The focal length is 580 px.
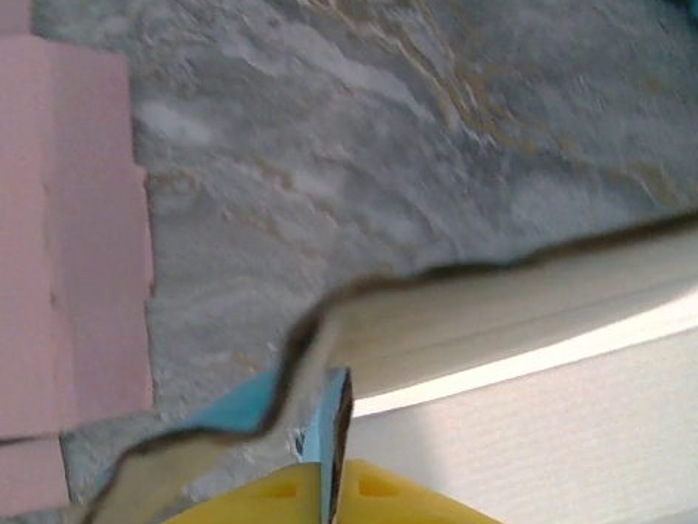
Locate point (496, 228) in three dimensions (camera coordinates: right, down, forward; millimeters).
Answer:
(57, -13, 231)

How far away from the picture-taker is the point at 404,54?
0.237 metres

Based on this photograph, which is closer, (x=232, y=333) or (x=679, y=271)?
(x=232, y=333)

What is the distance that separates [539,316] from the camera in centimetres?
21.6

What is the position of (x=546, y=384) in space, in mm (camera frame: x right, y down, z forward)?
(71, 44, 212)

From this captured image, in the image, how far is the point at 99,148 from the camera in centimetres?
19.6

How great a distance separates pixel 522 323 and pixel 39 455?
0.175 meters

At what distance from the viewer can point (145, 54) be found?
0.722ft

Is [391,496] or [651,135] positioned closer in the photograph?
[391,496]

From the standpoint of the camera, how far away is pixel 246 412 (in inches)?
8.08

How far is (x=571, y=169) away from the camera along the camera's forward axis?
0.240 meters

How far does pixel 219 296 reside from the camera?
211 millimetres

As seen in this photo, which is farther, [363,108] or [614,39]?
[614,39]

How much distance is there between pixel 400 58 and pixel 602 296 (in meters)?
0.121

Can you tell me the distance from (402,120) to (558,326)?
0.321 feet

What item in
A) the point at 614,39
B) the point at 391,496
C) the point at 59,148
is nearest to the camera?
the point at 391,496

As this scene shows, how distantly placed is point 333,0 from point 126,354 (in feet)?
0.522

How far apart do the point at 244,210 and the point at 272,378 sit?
2.47 inches

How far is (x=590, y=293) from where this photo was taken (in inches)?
8.72

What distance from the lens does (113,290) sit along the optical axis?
0.643 ft

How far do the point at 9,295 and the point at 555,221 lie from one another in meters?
0.202

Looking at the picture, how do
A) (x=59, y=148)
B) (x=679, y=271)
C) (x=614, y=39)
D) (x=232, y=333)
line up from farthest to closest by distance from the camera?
(x=614, y=39)
(x=679, y=271)
(x=232, y=333)
(x=59, y=148)

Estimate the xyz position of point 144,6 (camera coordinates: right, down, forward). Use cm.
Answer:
(-8.0, -9.9, 22.3)
